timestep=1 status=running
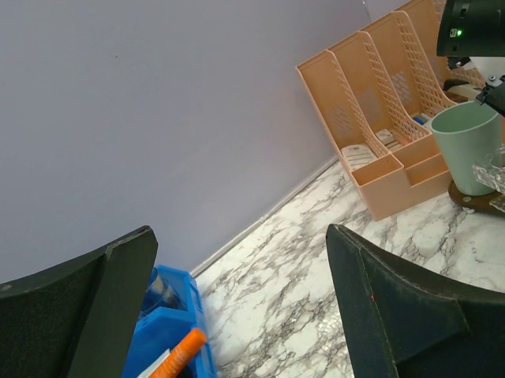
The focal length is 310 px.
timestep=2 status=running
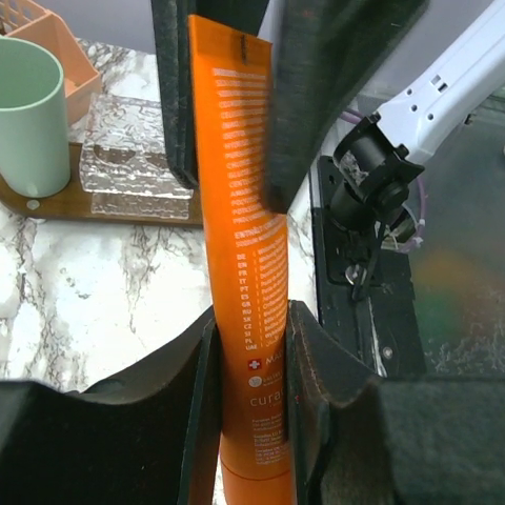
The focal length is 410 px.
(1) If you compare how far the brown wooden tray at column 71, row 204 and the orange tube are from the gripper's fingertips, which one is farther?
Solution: brown wooden tray
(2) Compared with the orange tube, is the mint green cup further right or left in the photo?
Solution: left
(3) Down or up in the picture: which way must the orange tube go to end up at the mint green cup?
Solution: up
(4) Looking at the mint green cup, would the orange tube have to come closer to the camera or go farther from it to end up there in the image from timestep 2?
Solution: farther
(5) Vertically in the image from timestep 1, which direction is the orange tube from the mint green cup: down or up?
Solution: down
